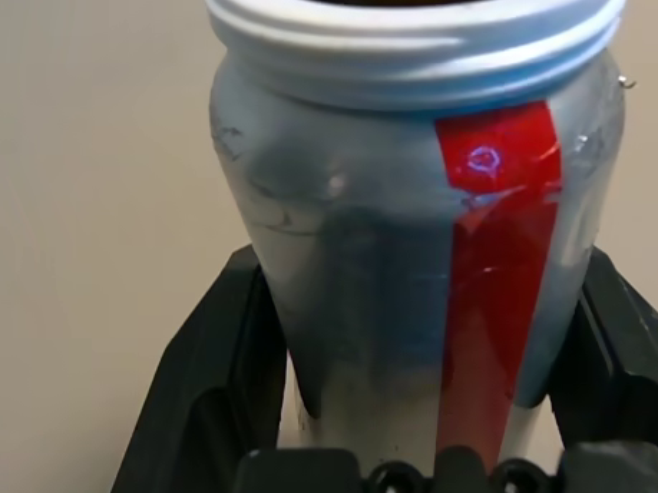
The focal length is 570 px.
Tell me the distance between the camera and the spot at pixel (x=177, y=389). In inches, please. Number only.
3.1
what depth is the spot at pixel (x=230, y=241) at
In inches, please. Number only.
8.9
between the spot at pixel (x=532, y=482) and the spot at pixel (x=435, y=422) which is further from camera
spot at pixel (x=435, y=422)
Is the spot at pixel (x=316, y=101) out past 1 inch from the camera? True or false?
True
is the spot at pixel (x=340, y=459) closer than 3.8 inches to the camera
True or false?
True
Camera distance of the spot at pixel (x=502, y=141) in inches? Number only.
2.4
